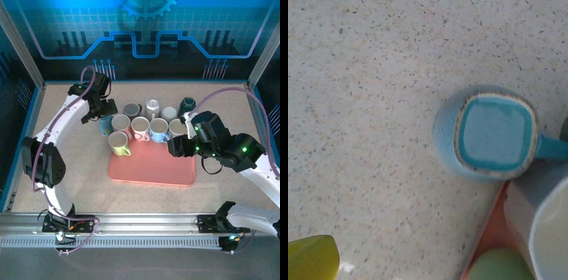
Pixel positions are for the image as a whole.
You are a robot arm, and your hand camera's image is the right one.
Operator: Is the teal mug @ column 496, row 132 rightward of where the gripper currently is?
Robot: yes
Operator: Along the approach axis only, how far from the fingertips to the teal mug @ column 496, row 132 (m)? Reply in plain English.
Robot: Moving straight along its axis, the tool tip reaches the level of the teal mug @ column 496, row 132 after 0.080m.
